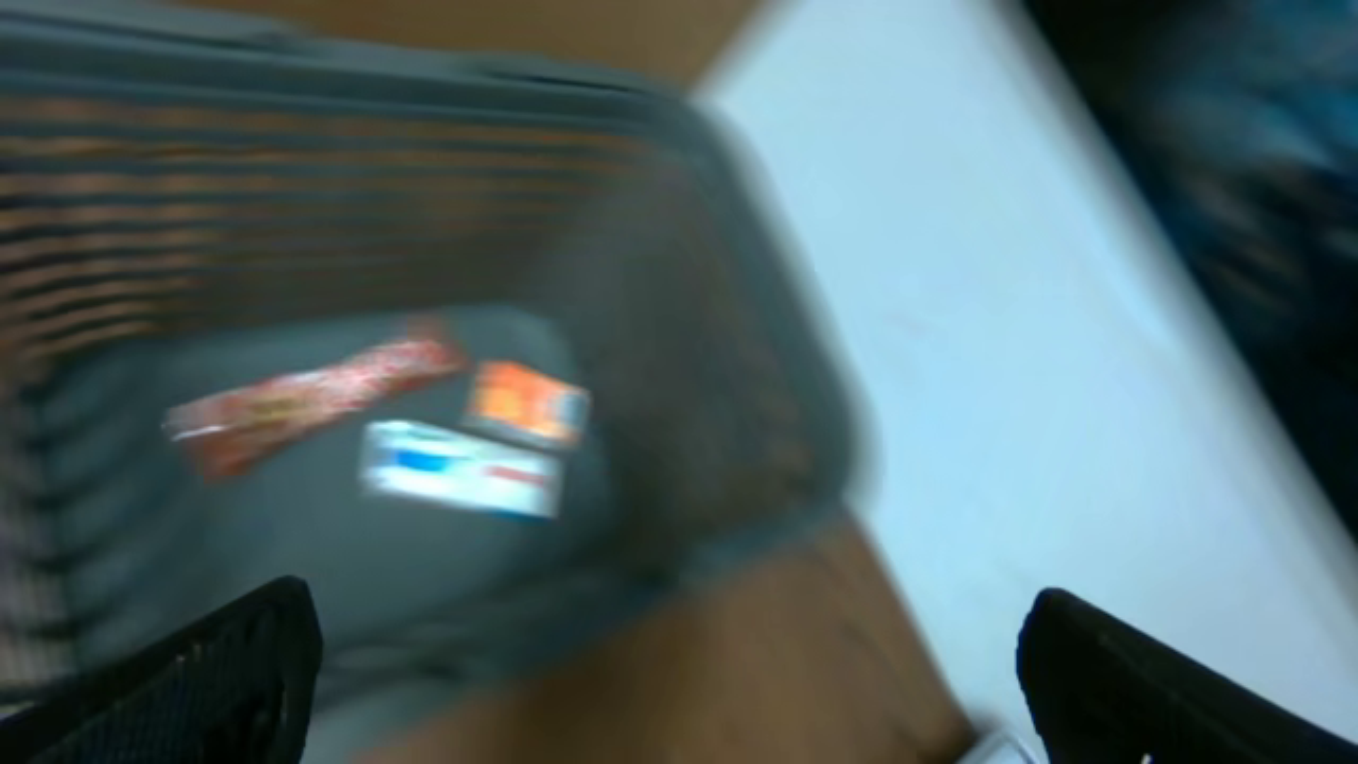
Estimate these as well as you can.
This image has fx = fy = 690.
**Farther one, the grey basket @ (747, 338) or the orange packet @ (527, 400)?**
The orange packet.

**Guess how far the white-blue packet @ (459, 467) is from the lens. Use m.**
Maybe 0.524 meters.

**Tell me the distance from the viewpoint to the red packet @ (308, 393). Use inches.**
About 19.0 inches.

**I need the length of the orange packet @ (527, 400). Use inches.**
Around 3.6 inches long.

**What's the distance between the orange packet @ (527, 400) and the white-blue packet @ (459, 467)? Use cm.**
~8.4 centimeters

